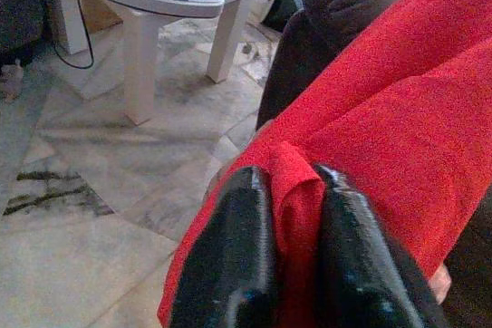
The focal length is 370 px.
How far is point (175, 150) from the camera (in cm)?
87.1
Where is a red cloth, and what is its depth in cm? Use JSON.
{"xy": [419, 110], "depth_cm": 10.3}
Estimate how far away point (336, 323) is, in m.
0.061
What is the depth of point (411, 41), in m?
0.132
